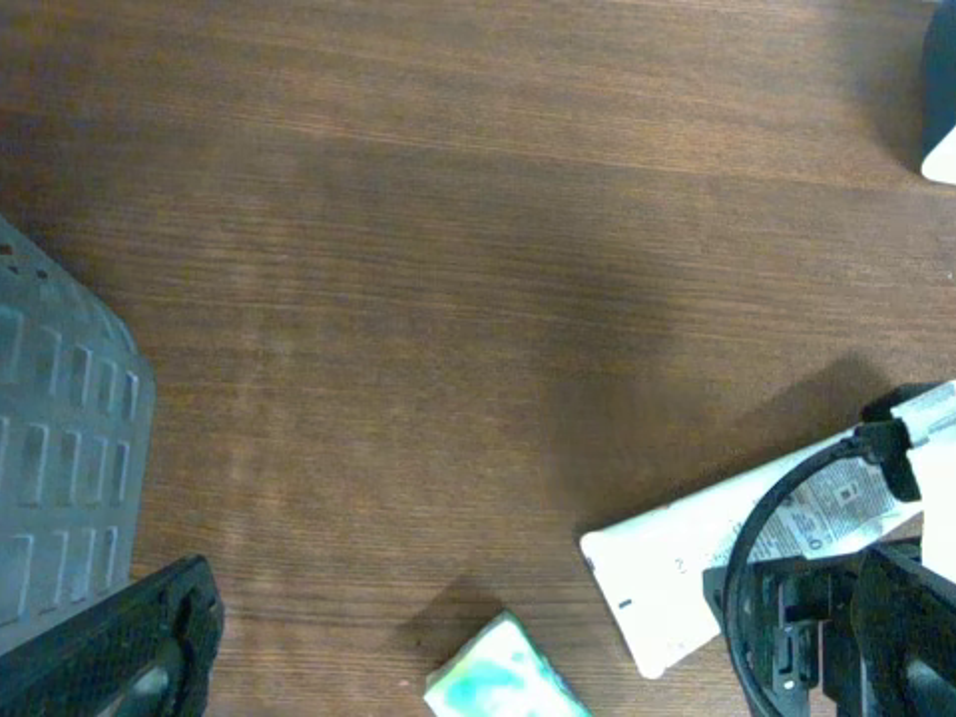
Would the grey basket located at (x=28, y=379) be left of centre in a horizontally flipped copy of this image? no
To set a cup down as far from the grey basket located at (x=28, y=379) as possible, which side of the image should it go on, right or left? right
